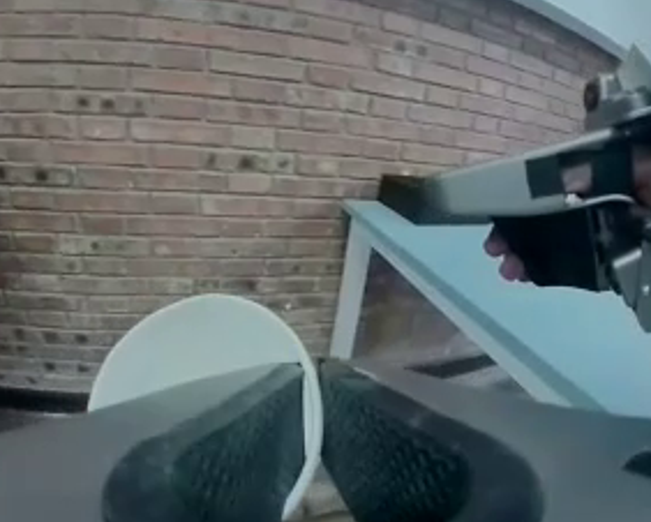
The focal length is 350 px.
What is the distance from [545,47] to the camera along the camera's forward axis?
96.7 centimetres

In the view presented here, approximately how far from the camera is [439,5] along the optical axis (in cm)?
79.5

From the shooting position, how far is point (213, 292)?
950 mm

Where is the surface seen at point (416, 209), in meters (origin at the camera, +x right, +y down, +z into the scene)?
(0.219, -0.120, 0.814)

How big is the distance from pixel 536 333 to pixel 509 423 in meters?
0.47

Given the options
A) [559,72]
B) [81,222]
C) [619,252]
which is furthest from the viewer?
[559,72]

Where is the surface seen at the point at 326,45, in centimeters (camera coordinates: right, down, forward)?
(0.8, -53.2, 75.6)

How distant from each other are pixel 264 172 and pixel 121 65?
0.43m

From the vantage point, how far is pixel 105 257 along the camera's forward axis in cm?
80.7

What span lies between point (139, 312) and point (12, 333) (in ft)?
1.32

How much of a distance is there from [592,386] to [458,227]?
53.8cm

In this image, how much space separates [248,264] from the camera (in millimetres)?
947

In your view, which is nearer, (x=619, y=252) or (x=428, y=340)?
(x=619, y=252)

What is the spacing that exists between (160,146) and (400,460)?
2.733ft

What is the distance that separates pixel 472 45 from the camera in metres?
0.88

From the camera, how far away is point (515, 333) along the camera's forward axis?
1.504ft

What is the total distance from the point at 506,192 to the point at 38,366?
124.2 centimetres

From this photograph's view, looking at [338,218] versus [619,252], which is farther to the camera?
[338,218]

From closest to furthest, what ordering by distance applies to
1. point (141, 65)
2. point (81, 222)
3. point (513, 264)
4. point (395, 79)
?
point (513, 264) → point (141, 65) → point (81, 222) → point (395, 79)

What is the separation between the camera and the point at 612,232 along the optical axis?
0.16 meters

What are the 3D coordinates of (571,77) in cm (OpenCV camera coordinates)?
(95.7, -65.5, 106.0)

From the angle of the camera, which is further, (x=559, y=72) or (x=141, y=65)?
(x=559, y=72)

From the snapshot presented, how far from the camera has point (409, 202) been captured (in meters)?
0.84
